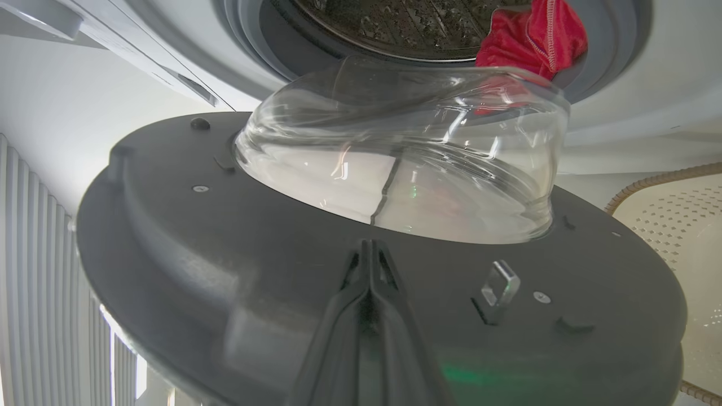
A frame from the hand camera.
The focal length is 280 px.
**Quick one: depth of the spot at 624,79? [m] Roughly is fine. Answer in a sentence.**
The spot at 624,79 sits 0.23 m from the camera.

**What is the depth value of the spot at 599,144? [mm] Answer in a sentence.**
In camera coordinates, the spot at 599,144 has a depth of 351 mm.

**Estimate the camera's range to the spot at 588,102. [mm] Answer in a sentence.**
From where the picture was taken, the spot at 588,102 is about 274 mm away.

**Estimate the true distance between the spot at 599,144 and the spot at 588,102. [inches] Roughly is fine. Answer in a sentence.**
Measured point to point, the spot at 599,144 and the spot at 588,102 are 4 in apart.

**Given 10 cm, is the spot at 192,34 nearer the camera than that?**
No.

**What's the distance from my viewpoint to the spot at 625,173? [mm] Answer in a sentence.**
Looking through the camera, the spot at 625,173 is about 439 mm away.

